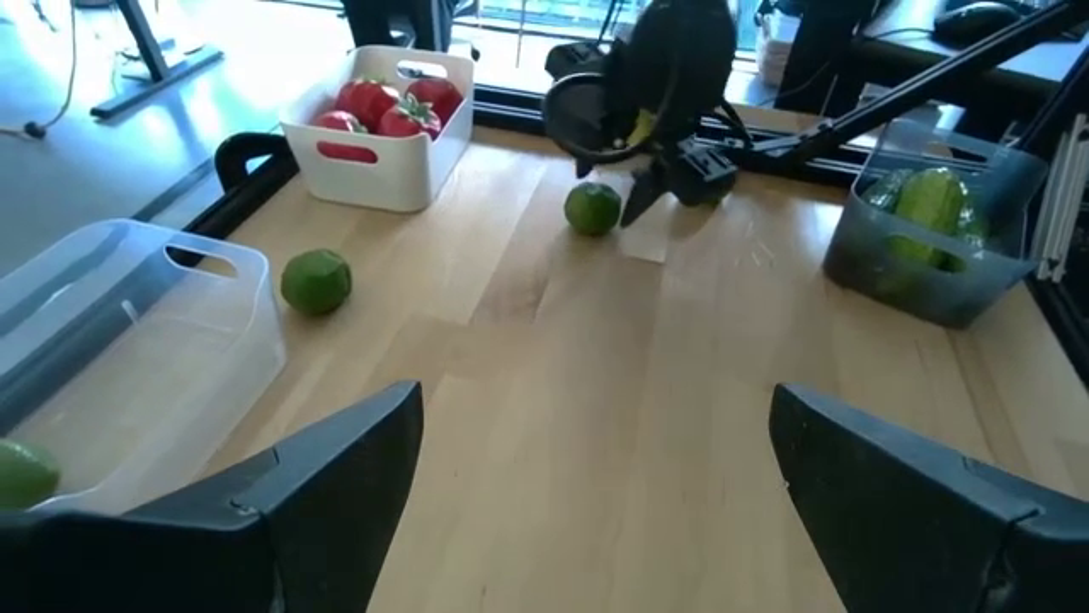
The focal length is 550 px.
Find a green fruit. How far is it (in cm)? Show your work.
Pixel: (315, 280)
Opposite edges: (292, 305), (340, 257)
Apparent size = √((340 - 292)² + (305 - 257)²) = 68 px
True size ≈ 5.1 cm
Depth = focal length · true size / apparent size = 550 · 5.1 / 68 = 41.2 cm
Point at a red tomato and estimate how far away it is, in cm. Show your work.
Pixel: (433, 91)
Opposite edges: (419, 79), (455, 110)
Apparent size = √((455 - 419)² + (110 - 79)²) = 48 px
True size ≈ 5.1 cm
Depth = focal length · true size / apparent size = 550 · 5.1 / 48 = 58.4 cm
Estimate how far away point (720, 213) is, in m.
0.555
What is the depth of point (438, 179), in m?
0.543
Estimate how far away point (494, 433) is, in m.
0.365
